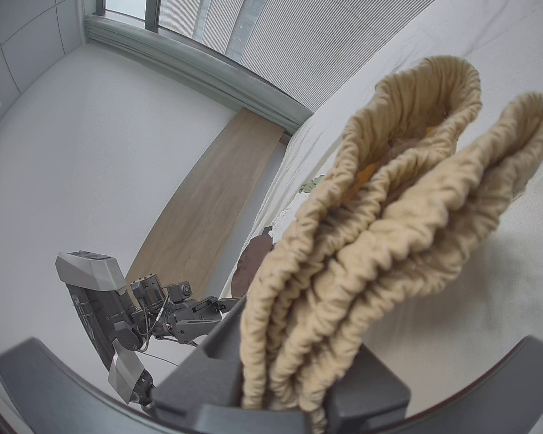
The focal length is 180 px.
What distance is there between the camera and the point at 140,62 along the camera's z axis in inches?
40.26

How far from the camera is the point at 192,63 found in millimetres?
973

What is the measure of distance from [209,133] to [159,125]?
14.38 inches

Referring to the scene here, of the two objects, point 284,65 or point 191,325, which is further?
point 284,65

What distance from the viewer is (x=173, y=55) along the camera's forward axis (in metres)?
0.932

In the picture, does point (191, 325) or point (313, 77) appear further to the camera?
point (313, 77)

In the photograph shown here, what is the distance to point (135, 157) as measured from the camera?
36.95 inches

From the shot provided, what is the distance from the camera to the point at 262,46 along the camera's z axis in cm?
90.3

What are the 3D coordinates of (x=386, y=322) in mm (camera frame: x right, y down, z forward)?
(141, 136, 185)

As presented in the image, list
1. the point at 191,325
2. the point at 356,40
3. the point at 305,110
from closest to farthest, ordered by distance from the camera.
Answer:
the point at 191,325, the point at 356,40, the point at 305,110

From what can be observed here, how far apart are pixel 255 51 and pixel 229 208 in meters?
1.104

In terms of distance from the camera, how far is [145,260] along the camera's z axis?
824mm

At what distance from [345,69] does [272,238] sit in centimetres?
111.2

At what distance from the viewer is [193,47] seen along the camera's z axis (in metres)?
0.953

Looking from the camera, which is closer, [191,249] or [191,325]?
[191,325]

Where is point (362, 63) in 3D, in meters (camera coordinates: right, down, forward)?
(0.539, -0.904, 0.769)

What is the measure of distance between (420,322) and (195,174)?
1.138 m

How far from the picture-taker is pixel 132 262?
812 millimetres

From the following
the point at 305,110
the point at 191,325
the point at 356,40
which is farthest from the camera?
the point at 305,110

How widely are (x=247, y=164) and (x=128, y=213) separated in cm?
78.4

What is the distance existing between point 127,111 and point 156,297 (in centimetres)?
138.1

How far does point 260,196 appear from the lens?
114.9 cm

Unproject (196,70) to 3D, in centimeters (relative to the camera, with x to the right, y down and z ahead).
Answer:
(-57.5, -106.2, 102.5)
